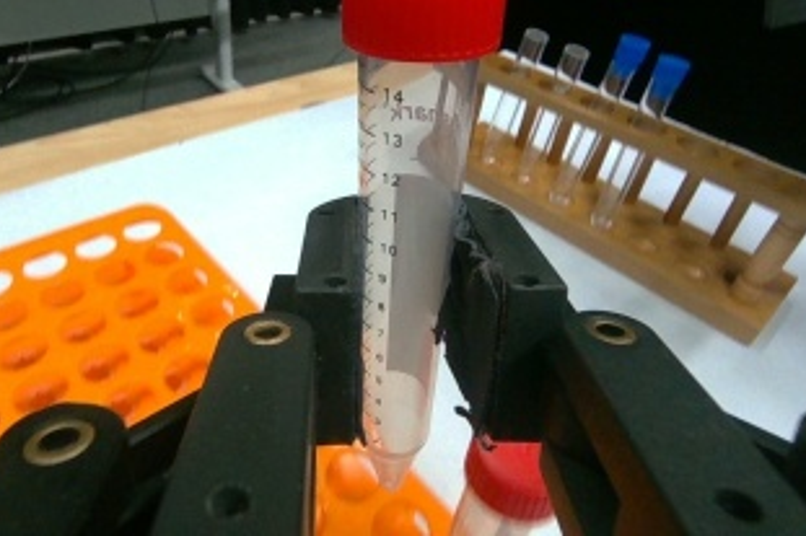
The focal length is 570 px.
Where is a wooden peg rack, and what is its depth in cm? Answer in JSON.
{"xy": [724, 283], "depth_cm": 32.5}
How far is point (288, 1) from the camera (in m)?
2.431
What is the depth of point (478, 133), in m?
0.447
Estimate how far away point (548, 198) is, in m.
0.384
